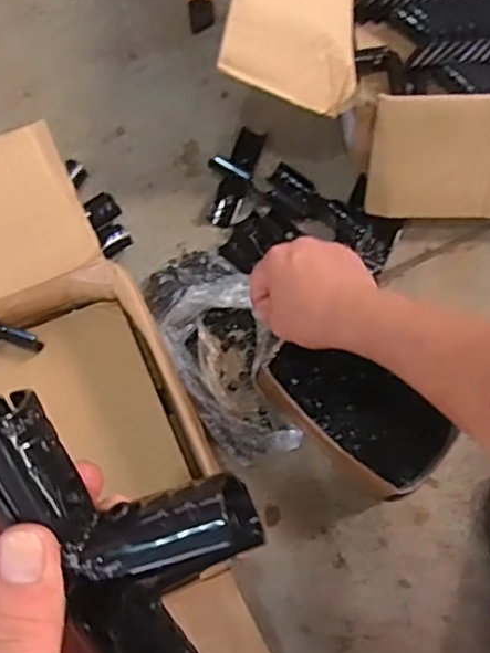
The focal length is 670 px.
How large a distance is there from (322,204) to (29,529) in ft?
2.173

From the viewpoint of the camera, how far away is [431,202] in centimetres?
77.3

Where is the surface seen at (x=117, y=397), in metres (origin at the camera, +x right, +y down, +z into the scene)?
(-0.134, 0.075, 0.703)

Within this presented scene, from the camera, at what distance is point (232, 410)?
729 millimetres

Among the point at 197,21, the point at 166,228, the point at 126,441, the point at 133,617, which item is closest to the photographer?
the point at 133,617

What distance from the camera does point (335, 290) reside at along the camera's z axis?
50.6cm

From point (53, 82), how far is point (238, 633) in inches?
27.08

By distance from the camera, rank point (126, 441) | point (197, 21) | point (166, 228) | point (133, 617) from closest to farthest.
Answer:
1. point (133, 617)
2. point (126, 441)
3. point (166, 228)
4. point (197, 21)

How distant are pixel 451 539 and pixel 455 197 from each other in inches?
15.00

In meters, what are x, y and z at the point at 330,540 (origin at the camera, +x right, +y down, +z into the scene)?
(0.093, 0.233, 0.712)

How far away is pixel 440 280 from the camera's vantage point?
2.644 ft

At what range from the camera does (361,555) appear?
710 mm

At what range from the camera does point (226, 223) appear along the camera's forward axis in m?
0.812

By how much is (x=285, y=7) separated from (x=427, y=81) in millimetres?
198

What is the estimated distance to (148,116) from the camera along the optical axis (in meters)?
0.864

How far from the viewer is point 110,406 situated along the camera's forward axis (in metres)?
0.694

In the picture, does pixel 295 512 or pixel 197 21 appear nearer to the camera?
pixel 295 512

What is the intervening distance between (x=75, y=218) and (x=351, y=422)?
0.357 meters

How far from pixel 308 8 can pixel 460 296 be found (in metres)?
0.359

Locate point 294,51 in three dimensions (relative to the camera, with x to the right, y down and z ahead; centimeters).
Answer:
(5.0, -27.6, 70.5)

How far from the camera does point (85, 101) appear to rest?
2.831 ft

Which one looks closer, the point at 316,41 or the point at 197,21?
the point at 316,41

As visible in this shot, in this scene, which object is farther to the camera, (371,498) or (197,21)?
(197,21)
